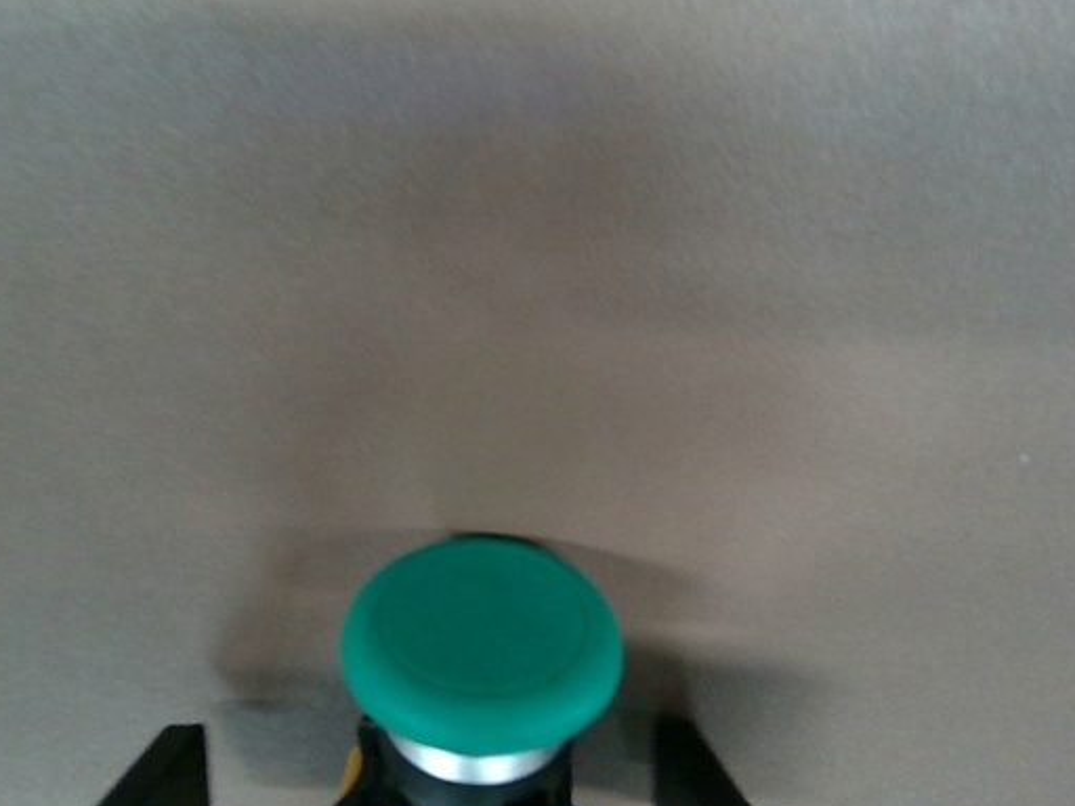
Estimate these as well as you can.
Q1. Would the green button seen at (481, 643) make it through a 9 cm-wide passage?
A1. yes

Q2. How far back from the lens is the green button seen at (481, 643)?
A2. It's about 11.1 cm away.

